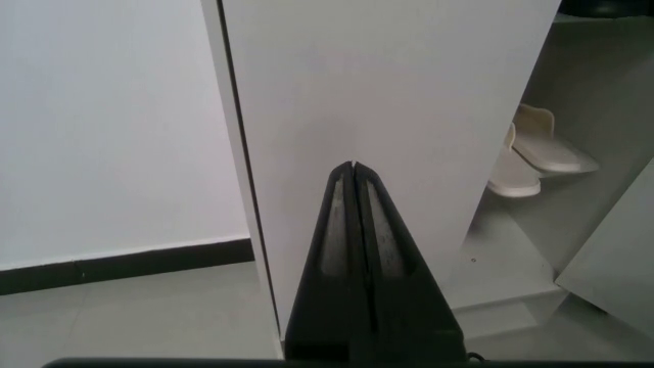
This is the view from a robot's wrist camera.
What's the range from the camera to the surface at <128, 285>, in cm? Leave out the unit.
71.3
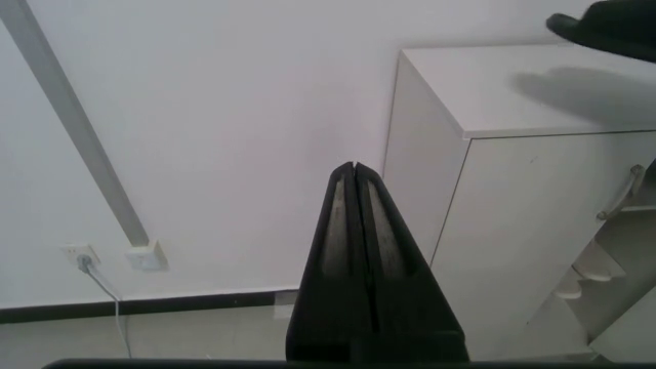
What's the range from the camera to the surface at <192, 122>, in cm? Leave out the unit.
61.5
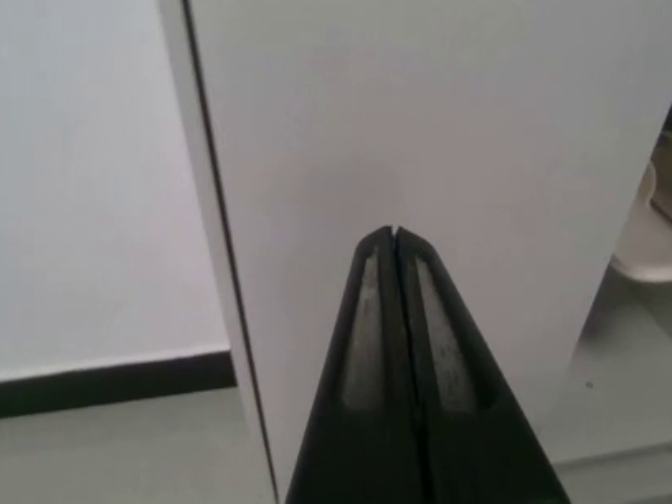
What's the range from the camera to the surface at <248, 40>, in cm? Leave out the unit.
22.9
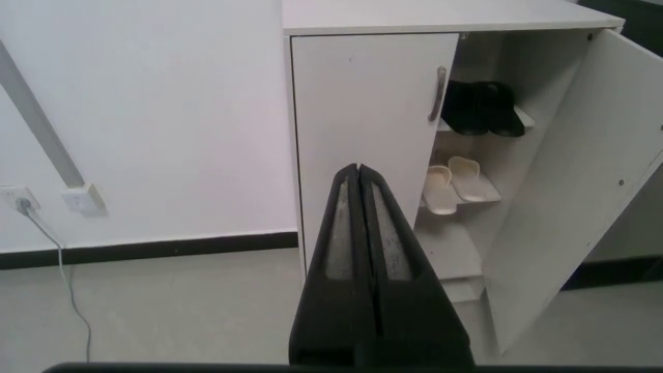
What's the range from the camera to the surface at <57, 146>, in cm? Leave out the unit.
81.4
